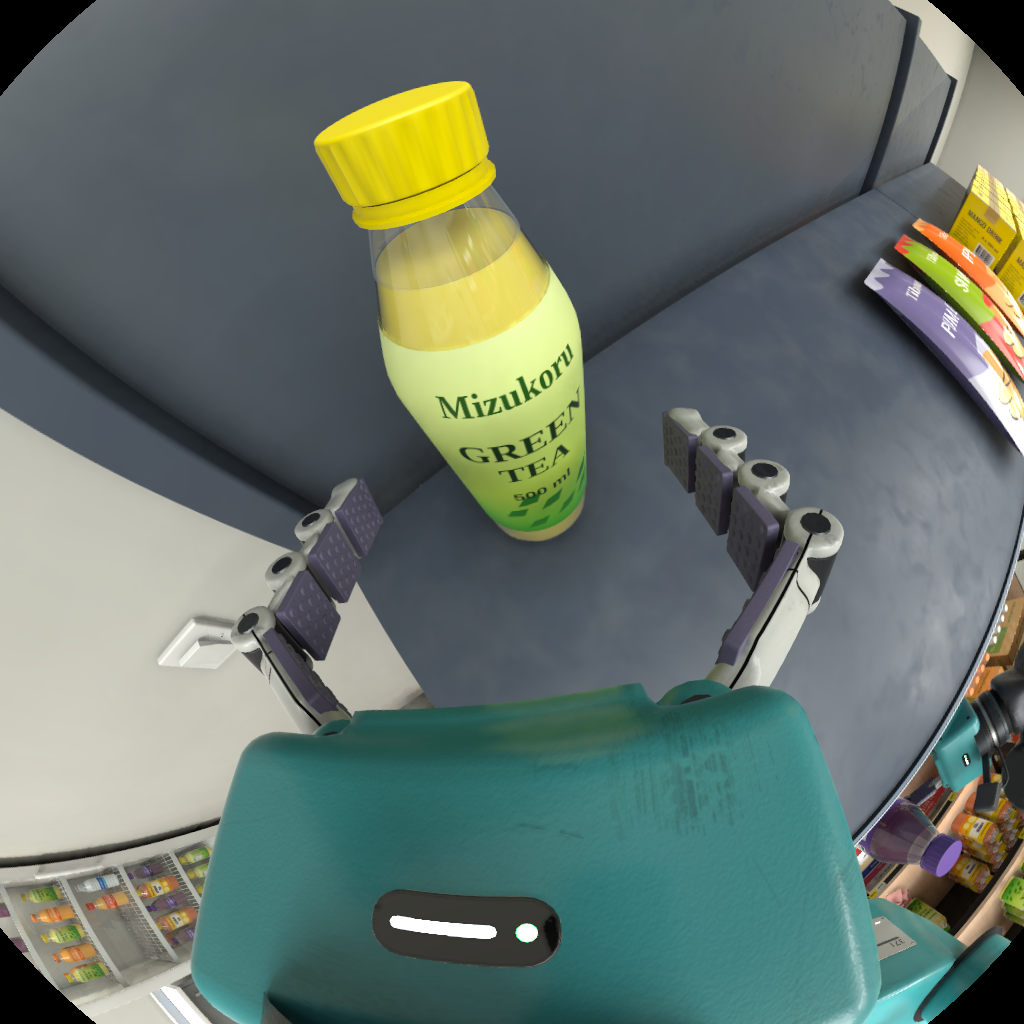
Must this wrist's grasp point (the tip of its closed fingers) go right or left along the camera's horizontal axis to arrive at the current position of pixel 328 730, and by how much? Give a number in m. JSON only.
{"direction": "left", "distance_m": 0.034}

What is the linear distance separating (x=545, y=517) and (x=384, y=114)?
172mm

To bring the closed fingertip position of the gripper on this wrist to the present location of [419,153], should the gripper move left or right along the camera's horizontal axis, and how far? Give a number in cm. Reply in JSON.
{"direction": "left", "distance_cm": 1.6}

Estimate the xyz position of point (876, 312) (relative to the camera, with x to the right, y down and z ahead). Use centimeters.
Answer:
(37.2, -20.4, 24.6)

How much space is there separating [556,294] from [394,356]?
0.05 meters

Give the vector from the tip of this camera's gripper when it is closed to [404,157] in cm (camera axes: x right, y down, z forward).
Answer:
(-1.9, -4.4, -10.1)

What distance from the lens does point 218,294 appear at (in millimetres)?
109

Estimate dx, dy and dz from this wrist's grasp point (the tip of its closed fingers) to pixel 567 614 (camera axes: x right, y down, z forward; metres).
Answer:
(0.032, 0.076, 0.074)

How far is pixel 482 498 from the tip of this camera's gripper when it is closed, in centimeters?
3.2

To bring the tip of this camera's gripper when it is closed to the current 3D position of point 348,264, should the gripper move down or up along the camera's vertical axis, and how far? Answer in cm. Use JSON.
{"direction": "up", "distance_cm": 9.0}

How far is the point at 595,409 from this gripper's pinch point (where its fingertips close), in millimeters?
137

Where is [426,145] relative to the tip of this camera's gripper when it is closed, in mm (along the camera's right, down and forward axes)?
(-15, -46, -102)

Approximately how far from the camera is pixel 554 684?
211mm

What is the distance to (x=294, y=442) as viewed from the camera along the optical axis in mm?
194

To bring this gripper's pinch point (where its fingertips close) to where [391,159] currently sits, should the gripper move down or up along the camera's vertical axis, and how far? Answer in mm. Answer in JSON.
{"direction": "up", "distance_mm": 44}

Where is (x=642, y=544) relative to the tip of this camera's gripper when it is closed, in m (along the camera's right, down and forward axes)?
(0.077, 0.036, 0.079)

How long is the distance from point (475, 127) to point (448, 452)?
101 mm

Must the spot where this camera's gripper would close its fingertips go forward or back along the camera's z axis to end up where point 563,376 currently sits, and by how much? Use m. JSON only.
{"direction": "back", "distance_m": 0.042}

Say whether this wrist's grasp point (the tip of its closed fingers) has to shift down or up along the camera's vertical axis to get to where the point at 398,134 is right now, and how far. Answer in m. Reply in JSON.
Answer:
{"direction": "up", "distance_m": 0.046}

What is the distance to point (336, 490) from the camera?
0.14 m
